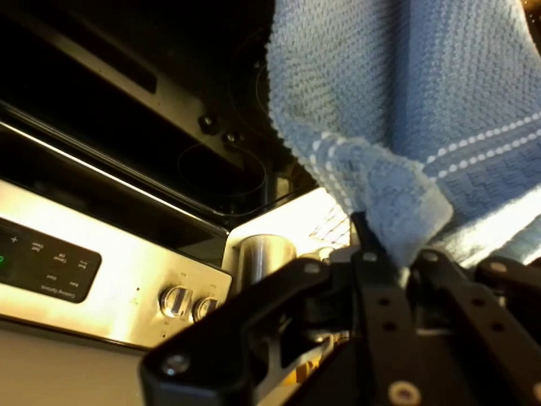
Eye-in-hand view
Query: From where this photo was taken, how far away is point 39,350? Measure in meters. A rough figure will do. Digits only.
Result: 0.62
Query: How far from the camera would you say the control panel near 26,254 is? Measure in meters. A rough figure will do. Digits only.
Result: 0.57
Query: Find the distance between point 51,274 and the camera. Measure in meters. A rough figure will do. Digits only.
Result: 0.59
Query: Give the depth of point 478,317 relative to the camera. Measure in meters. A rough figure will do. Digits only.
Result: 0.09
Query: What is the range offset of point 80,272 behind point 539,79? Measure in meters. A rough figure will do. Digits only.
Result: 0.45
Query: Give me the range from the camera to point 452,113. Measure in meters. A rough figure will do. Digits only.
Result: 0.16
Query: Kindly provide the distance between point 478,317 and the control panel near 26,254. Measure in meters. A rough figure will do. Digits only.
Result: 0.60
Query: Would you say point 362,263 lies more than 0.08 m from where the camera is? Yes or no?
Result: yes
